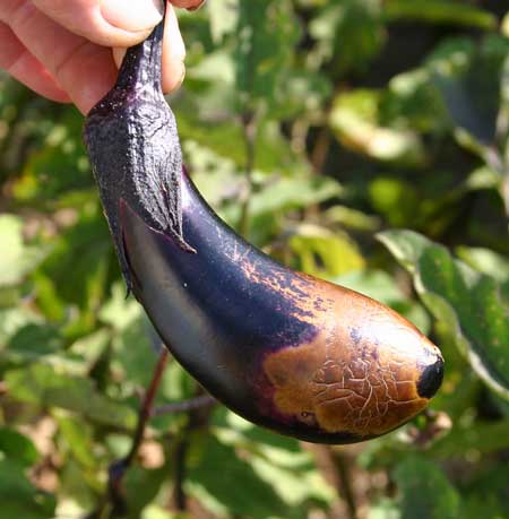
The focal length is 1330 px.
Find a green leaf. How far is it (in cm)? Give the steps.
Location: (67, 395)
Endpoints: (6, 374), (136, 418)
Span in the image = √((136 - 6)² + (418 - 374)²) = 137 px
True span ≈ 5.8 cm
Depth = focal length · true span / span in the image = 1330 · 5.8 / 137 = 56.3 cm
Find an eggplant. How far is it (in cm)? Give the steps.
Location: (243, 288)
Endpoints: (87, 119), (379, 434)
Span in the image = √((379 - 87)² + (434 - 119)²) = 430 px
True span ≈ 12.7 cm
Depth = focal length · true span / span in the image = 1330 · 12.7 / 430 = 39.3 cm
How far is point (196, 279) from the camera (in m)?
0.393
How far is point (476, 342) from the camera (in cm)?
50.9
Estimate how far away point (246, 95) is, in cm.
62.9
